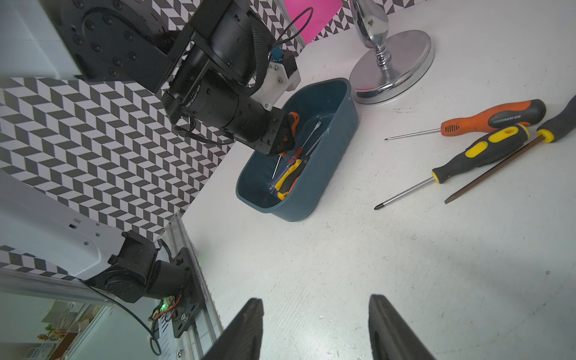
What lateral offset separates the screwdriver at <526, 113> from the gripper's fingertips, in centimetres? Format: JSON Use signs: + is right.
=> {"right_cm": 20.5}
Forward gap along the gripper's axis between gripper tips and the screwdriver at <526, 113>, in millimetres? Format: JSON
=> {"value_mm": 133}
